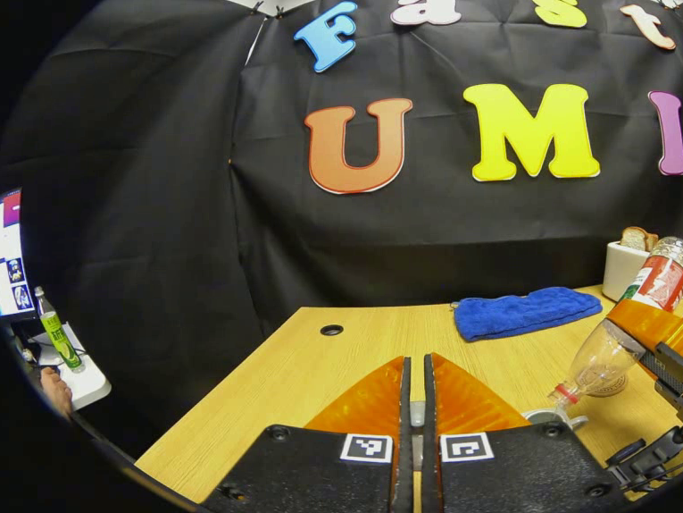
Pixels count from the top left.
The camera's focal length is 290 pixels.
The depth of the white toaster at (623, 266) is four hundred six millimetres.
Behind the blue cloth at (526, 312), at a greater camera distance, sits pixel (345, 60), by two hundred twelve millimetres.
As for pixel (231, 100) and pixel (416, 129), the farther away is pixel (231, 100).
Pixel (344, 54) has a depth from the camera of seven hundred ten millimetres.
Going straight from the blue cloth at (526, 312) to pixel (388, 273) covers three hundred fifty-seven millimetres.
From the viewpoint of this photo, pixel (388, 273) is seven hundred twenty-eight millimetres away.
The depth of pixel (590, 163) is four hundred seventy millimetres.
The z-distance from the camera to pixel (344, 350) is five hundred forty millimetres.
